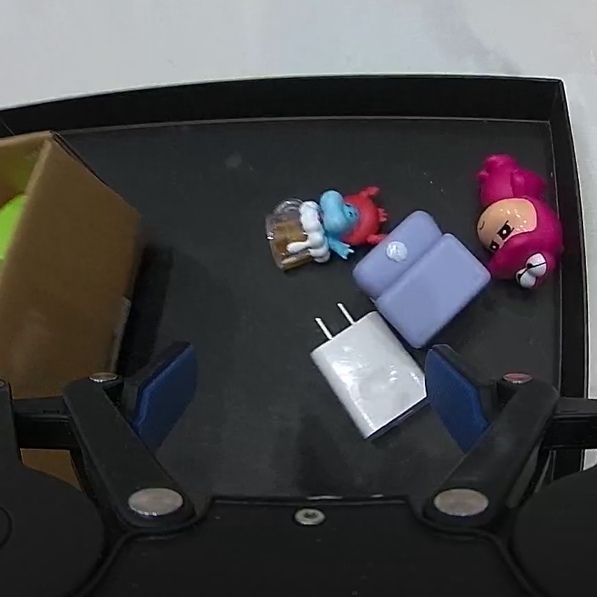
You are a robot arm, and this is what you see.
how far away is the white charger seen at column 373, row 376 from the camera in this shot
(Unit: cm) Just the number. 21.4
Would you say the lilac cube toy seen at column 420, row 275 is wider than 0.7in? Yes
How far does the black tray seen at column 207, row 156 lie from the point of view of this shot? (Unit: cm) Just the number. 31.3
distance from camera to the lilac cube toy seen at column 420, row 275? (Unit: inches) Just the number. 8.2
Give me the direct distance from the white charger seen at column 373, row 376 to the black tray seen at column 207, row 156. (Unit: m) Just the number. 0.171
